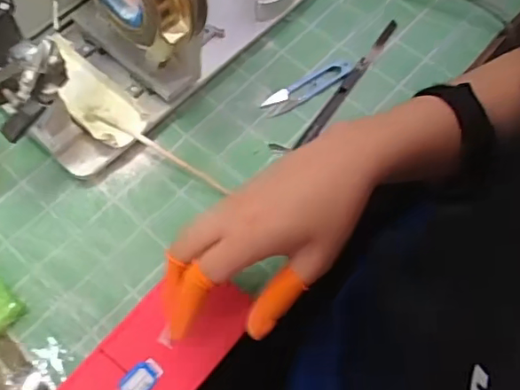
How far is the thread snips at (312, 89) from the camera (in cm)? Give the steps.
Opposite edges: (264, 108), (349, 62)
True size ≈ 9.7 cm
Apparent size = √((349 − 264)² + (108 − 62)²) = 97 px
Focal length ≈ 570 px
Depth = focal length × true size / apparent size = 570 × 9.7 / 97 = 57.0 cm
